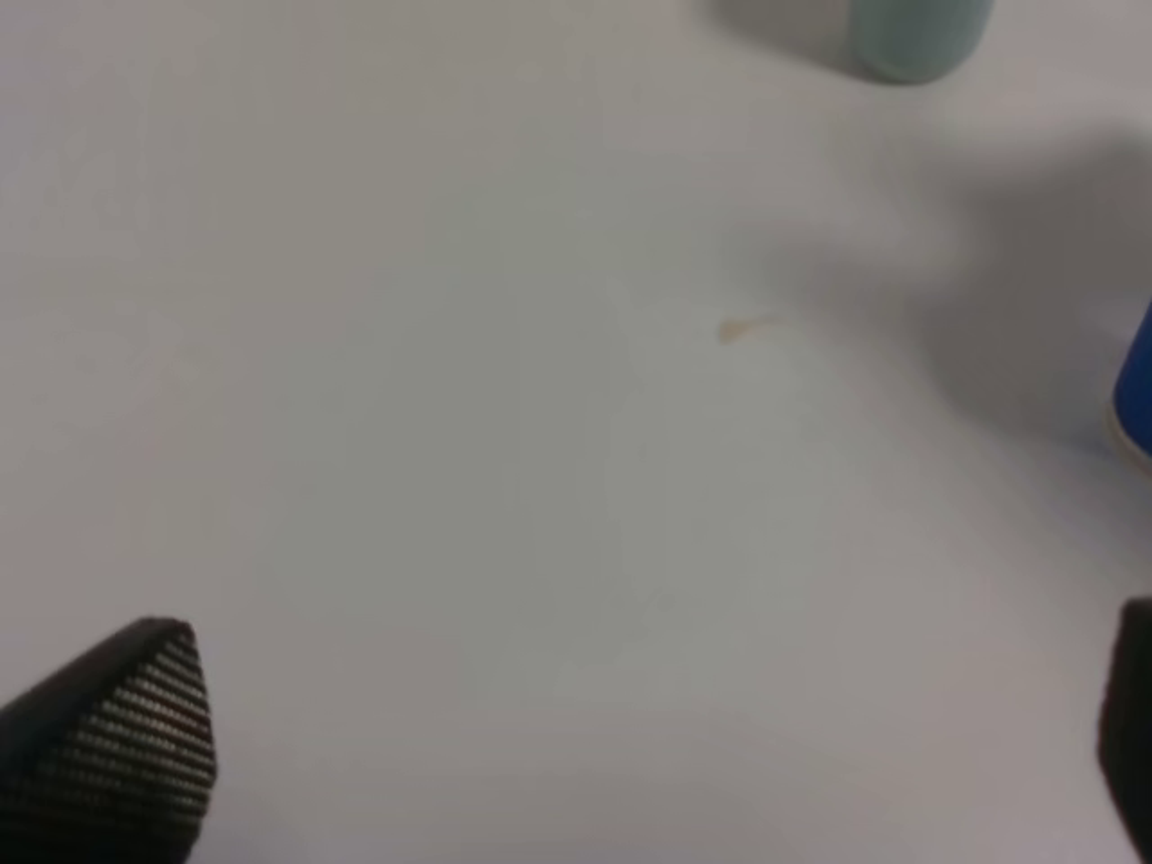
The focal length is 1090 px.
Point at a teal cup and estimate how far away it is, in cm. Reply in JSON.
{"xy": [909, 40], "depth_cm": 49.5}
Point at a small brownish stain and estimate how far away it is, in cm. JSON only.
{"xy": [733, 328], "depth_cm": 44.3}
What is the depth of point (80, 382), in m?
0.442
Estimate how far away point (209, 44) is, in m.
0.567
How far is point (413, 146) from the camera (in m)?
0.514
